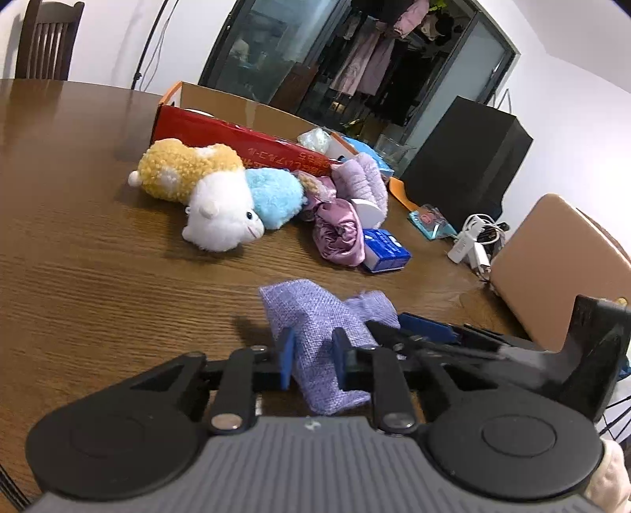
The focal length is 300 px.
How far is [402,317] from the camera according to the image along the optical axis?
259mm

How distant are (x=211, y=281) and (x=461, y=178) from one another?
0.606 metres

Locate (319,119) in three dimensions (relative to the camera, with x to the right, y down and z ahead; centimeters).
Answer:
(4.8, -185.3, 344.5)

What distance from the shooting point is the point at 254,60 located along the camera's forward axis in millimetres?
1633

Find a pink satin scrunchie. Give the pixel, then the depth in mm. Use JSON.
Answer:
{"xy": [339, 233], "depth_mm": 294}

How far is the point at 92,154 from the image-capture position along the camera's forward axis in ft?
0.809

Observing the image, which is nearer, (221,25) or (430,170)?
(430,170)

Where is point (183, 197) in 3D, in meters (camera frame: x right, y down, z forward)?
(-0.116, -0.060, 0.238)

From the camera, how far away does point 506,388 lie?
0.214 feet

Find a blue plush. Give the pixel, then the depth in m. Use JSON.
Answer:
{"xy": [275, 197], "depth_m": 0.283}

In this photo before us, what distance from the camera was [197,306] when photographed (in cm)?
18.4

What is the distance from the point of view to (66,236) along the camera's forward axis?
160mm

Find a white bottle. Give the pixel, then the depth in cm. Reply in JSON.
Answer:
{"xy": [461, 244], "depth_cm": 49.8}

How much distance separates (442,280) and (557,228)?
0.825 feet

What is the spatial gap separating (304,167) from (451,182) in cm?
43.0

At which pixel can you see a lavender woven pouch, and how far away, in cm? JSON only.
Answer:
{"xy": [316, 316], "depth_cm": 16.2}

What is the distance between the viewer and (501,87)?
203.8 centimetres

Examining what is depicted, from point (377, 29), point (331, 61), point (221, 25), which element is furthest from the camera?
point (331, 61)

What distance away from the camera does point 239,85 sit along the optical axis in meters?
1.731

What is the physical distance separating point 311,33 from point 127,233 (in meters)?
2.095

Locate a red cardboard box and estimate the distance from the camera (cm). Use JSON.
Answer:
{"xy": [236, 138], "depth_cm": 30.6}

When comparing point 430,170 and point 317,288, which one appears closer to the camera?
point 317,288

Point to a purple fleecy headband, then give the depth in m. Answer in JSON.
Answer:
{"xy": [367, 182], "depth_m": 0.356}
